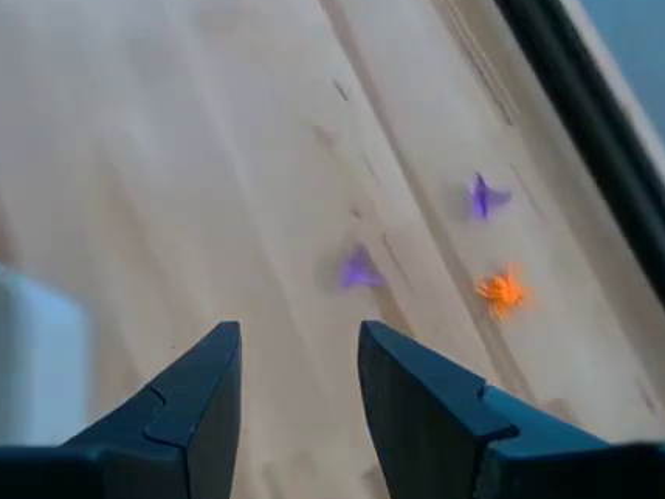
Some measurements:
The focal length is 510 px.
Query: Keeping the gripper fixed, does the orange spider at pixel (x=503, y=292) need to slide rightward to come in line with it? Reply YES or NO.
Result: NO.
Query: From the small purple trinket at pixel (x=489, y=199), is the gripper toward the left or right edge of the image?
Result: Left.
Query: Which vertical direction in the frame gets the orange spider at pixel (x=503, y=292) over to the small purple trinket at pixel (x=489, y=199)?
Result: Up.
